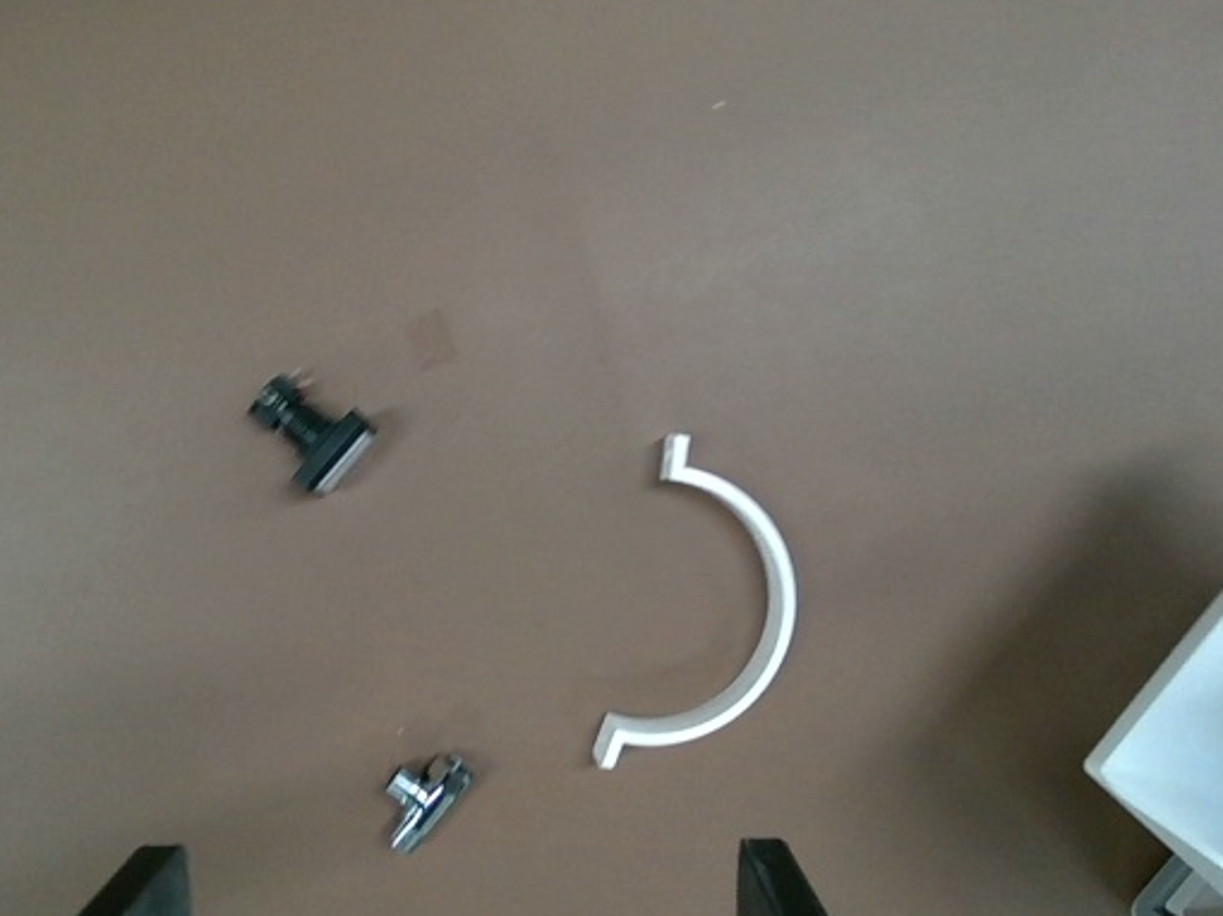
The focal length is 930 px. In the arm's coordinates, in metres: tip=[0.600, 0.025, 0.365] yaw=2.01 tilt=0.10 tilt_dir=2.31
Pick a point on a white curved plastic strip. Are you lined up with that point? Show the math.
White curved plastic strip: pixel (624, 730)
Going straight down, the gripper lands at: (449, 583)
Error right in the image ≈ 0.097 m
Error up in the image ≈ -0.084 m
Image right, in the arm's axes = (cos(yaw), sin(yaw)) = (cos(2.01), sin(2.01)) = (-0.425, 0.905)
Image up, in the arm's axes = (-sin(yaw), cos(yaw)) = (-0.905, -0.425)
Move = error right * image right + error up * image up = 0.097 * (-0.425, 0.905) + (-0.084) * (-0.905, -0.425) = (0.035, 0.123) m
Goal = tip + move = (0.600, 0.025) + (0.035, 0.123) = (0.635, 0.148) m
Length of the move = sqrt(0.035^2 + 0.123^2) = 0.128 m
Lined up (within 0.02 m)? 0.128 >= 0.02, so no
